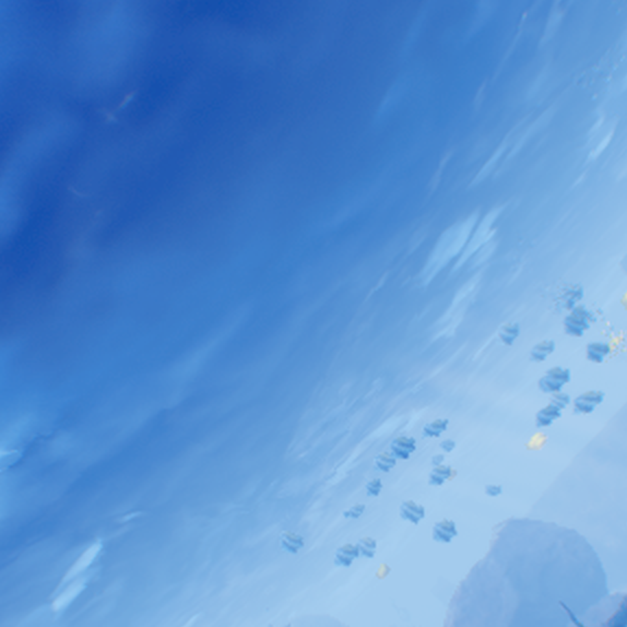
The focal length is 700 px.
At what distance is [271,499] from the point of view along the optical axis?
25.9 m

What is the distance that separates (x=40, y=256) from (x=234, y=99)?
357 cm

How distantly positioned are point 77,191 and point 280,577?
32.2 metres

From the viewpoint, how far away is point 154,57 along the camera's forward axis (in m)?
9.59

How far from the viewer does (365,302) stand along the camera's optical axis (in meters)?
19.7

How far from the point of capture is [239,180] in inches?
484

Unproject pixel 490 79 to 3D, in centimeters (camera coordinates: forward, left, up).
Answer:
(1642, -391, 486)

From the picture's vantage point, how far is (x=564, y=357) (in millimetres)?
61330

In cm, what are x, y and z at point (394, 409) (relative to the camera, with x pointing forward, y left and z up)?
(3007, -356, -431)

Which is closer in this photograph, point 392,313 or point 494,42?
point 494,42

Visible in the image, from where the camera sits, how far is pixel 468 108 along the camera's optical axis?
16552 mm

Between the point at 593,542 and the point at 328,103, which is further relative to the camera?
the point at 593,542

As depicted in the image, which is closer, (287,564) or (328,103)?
(328,103)

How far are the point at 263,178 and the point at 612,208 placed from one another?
26164 mm

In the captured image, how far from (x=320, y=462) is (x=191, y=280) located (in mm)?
15707

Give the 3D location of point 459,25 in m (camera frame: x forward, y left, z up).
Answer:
(14.14, -2.75, 5.09)

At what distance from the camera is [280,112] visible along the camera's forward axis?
11986 mm

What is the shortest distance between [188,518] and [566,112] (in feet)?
53.2

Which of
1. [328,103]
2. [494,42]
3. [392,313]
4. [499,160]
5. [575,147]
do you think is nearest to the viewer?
[328,103]

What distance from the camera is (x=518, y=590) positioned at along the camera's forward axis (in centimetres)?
2081

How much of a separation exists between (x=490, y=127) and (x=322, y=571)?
120ft

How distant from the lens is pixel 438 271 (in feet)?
73.0

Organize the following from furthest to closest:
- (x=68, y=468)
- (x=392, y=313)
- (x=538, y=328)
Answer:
(x=538, y=328)
(x=392, y=313)
(x=68, y=468)
